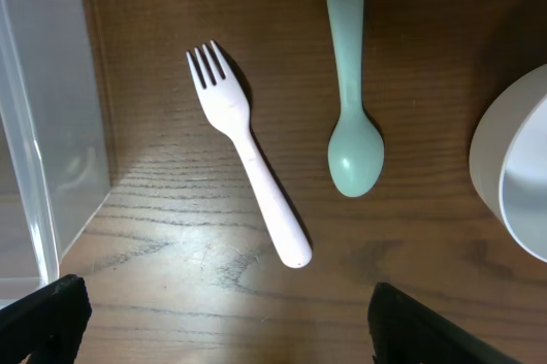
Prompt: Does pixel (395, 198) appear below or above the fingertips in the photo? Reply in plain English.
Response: In the photo, pixel (395, 198) is above the fingertips.

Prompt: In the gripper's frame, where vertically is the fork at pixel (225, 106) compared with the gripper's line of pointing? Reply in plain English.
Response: In the gripper frame, the vertical correction needed to align with the fork at pixel (225, 106) is 3.2 centimeters up.

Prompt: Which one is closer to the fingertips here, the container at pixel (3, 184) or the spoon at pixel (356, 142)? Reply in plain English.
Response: Considering the container at pixel (3, 184) and the spoon at pixel (356, 142), the one nearest the gripper tips turns out to be the spoon.

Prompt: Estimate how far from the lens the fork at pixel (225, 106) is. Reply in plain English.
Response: From the viewpoint of this photo, the fork at pixel (225, 106) is 19.4 centimeters away.

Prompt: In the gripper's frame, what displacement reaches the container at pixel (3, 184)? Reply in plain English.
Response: In the gripper's frame, the offset from the fingertips to the container at pixel (3, 184) is 15.2 centimeters left, 2.3 centimeters down and 13.4 centimeters forward.

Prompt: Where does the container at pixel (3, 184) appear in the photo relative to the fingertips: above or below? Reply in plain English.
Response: In the photo, the container at pixel (3, 184) is above the fingertips.

